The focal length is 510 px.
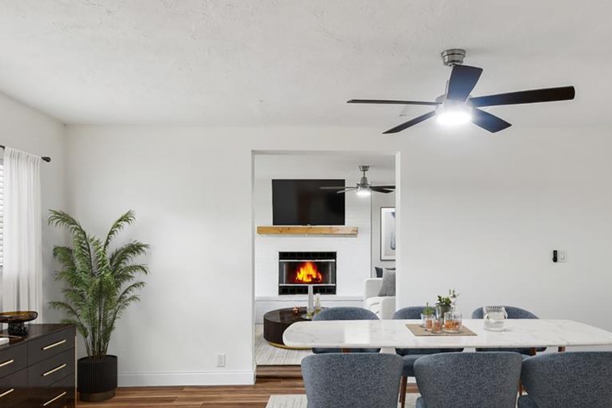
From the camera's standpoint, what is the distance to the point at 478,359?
2.55 metres

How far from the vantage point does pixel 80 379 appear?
4.53m

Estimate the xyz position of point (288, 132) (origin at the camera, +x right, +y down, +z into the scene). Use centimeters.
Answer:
(-17, -68, 520)

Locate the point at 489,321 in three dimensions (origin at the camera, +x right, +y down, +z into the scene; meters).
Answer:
(1.27, 0.82, 3.43)

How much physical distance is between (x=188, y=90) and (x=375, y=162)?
13.7 feet

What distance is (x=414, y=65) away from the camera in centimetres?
338

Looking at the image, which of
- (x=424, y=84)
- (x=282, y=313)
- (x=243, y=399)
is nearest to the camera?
(x=424, y=84)

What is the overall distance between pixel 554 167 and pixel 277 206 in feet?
15.0

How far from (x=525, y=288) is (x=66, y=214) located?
4560 mm

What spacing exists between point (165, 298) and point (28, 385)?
167 cm

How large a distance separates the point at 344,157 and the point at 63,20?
4645 mm

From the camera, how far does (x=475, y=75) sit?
268 cm

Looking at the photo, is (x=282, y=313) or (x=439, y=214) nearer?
(x=439, y=214)

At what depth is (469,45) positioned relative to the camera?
304 cm

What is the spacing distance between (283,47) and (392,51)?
65 centimetres

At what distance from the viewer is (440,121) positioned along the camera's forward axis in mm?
3184

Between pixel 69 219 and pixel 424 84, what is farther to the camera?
pixel 69 219

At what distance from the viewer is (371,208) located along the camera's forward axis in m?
8.94

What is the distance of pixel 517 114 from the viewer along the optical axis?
15.8 ft

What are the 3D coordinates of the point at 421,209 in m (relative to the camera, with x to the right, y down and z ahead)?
(1.17, 0.08, 5.16)

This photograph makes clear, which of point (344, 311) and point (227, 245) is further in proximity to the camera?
point (227, 245)

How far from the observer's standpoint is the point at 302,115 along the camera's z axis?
4.73 metres

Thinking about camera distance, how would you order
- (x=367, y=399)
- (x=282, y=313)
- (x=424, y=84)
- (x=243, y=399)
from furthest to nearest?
(x=282, y=313) → (x=243, y=399) → (x=424, y=84) → (x=367, y=399)
